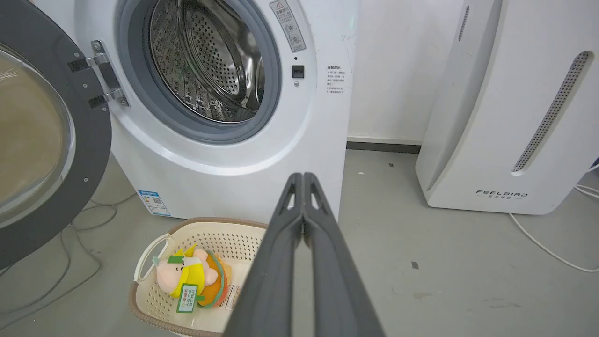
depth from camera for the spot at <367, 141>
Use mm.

1016 millimetres

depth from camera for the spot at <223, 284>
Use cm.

51.7 centimetres

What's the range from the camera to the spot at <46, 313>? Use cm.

53.9 centimetres

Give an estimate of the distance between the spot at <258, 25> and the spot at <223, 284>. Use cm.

52.9 centimetres

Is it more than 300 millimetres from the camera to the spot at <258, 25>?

Yes

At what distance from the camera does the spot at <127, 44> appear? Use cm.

44.1 centimetres

